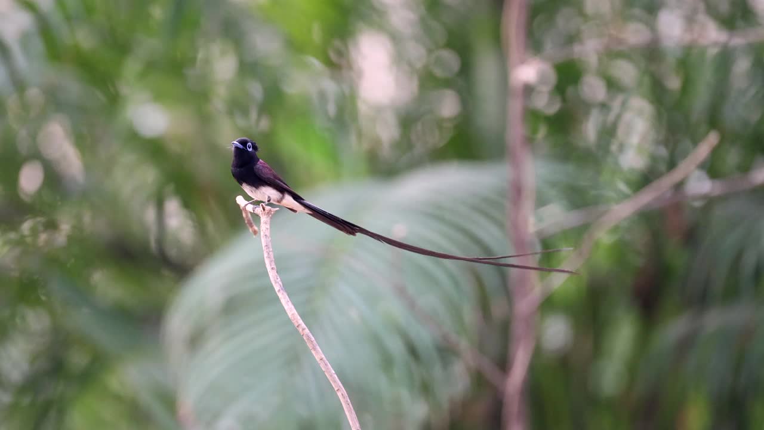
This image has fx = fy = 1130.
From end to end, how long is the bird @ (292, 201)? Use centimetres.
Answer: 38 cm
